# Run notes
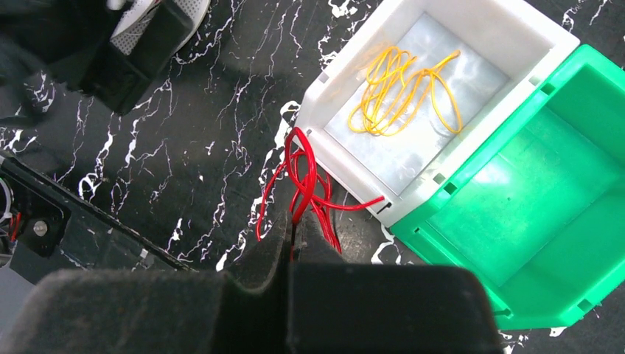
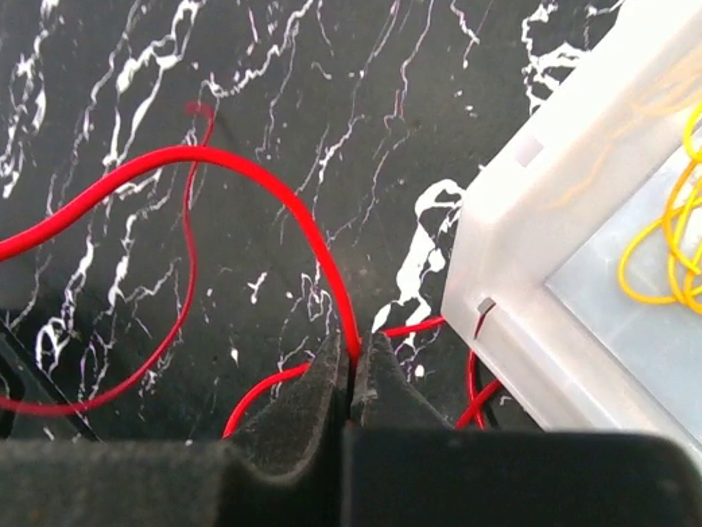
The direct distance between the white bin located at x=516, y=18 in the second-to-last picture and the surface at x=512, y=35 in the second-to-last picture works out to 0.7 in.
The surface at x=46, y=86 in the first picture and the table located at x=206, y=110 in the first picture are 9.0 in apart.
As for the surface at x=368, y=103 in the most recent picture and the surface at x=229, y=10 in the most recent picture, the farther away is the surface at x=229, y=10 in the most recent picture.
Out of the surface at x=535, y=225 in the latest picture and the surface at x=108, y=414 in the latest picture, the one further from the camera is the surface at x=108, y=414 in the latest picture.
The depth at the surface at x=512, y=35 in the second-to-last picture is 9.1 in.
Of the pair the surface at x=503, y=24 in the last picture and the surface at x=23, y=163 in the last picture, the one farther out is the surface at x=23, y=163 in the last picture.
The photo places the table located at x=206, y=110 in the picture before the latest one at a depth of 13.8 in.
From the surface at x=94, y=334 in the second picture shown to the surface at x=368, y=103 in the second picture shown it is 8.3 in.
